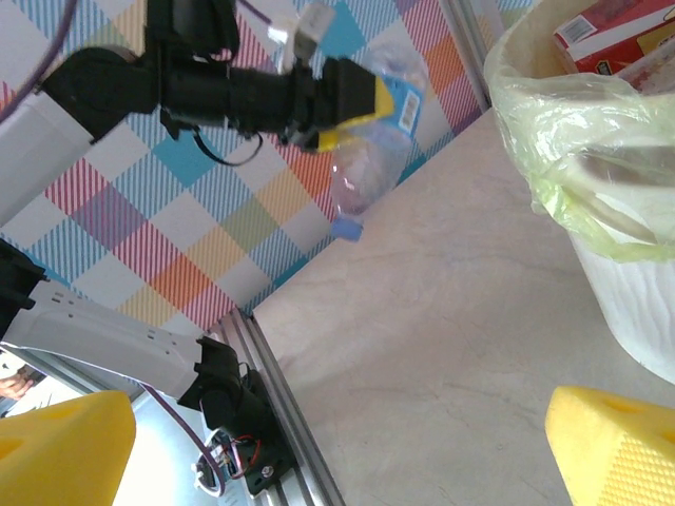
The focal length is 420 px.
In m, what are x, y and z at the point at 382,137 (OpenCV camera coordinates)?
(0.050, -0.119, 0.420)

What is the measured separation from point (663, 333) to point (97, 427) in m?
0.372

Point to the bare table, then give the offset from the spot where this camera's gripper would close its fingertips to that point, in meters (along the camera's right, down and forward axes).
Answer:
(454, 348), offset (0.147, 0.080, 0.412)

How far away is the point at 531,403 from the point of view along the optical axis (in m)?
0.411

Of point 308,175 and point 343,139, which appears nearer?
point 343,139

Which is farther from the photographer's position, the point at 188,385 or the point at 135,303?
the point at 135,303

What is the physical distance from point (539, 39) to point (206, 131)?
1.817ft

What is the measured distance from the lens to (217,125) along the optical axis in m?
0.373

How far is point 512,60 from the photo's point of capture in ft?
0.996

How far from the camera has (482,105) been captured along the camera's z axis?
3.076 ft

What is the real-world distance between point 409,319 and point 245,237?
391 mm

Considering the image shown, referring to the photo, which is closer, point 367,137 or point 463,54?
point 367,137

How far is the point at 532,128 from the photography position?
0.230 m

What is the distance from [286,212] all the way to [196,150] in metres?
0.207

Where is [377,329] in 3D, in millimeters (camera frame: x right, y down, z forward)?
(64, 108, 600)

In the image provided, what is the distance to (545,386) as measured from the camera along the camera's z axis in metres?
0.415

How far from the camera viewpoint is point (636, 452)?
67mm

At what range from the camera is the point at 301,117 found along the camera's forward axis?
1.172ft
